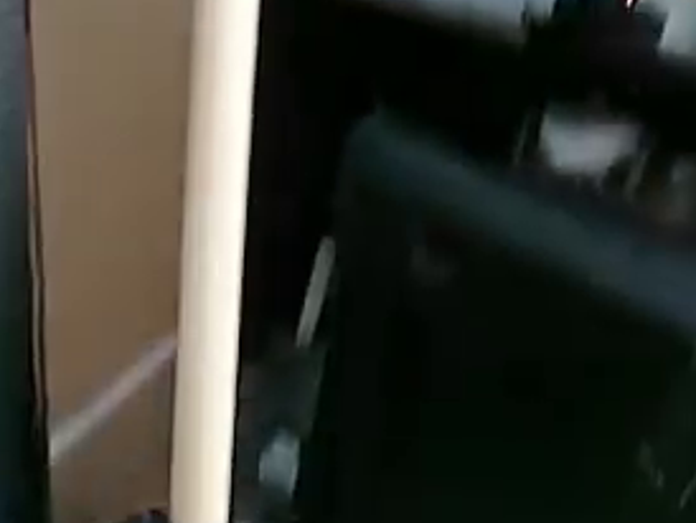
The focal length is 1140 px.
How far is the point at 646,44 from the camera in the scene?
1.185m

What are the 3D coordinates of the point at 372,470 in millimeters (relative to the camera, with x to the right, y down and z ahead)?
(16, 135, 732)

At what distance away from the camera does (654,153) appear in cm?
129.5

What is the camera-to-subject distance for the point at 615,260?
522mm

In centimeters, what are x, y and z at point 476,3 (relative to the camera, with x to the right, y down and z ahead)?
(15.6, -31.7, 147.4)

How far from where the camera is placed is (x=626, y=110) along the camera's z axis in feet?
4.213

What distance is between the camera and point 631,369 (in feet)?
1.845

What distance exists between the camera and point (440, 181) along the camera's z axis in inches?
21.75

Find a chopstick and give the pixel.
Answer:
(224, 130)

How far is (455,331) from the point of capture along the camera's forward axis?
61.0 centimetres

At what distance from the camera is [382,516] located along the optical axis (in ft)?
2.476
